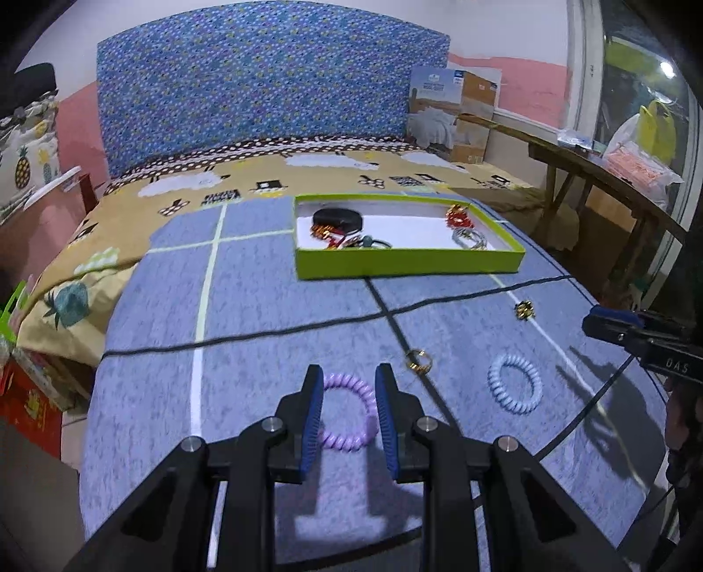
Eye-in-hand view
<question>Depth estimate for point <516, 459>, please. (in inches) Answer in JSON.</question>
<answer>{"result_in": 2}</answer>
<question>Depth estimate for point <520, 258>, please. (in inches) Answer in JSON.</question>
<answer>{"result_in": 11}</answer>
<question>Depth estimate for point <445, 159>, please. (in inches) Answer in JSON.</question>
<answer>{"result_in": 46}</answer>
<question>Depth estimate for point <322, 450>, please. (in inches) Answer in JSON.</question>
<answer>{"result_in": 5}</answer>
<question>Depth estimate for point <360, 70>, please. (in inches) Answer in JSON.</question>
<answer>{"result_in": 41}</answer>
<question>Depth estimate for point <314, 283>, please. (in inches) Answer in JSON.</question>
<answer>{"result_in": 10}</answer>
